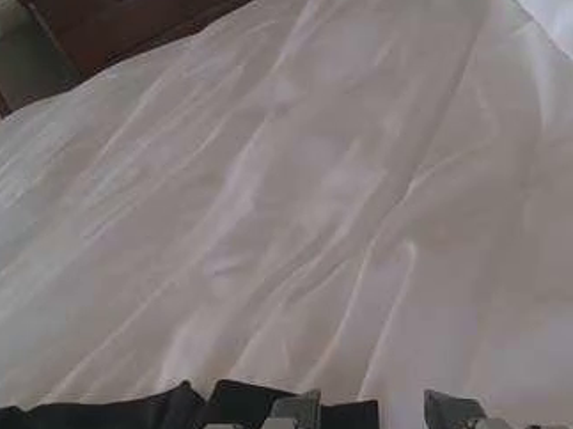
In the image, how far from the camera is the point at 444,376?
0.964 feet

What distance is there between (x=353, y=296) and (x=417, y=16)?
0.51m

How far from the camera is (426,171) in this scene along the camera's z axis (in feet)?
1.56

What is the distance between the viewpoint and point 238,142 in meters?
0.70

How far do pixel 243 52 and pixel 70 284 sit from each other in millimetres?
567

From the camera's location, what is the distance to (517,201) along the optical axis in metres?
0.40

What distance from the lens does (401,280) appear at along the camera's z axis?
0.36 metres

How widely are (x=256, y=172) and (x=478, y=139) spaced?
0.21 metres

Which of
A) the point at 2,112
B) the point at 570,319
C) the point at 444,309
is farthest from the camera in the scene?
the point at 2,112

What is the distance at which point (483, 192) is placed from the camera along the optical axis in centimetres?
41.8

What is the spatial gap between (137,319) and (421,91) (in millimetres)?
308

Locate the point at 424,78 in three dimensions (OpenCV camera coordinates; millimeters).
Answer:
(126, -122, 629)

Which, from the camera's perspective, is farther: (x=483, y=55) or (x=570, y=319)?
(x=483, y=55)

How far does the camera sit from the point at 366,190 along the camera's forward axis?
0.49m

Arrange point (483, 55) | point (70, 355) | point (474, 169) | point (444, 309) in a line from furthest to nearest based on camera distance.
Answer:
point (483, 55) > point (70, 355) > point (474, 169) > point (444, 309)

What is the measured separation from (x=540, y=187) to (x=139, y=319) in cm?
29.0

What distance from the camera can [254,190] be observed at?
590mm

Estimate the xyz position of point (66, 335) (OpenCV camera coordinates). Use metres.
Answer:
(-0.166, 0.093, 0.539)

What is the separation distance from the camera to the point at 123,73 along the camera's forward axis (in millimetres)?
1430

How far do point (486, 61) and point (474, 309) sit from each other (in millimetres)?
350

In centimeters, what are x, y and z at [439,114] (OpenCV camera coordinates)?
(12.2, -8.0, 55.3)

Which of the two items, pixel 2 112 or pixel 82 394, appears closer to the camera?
pixel 82 394
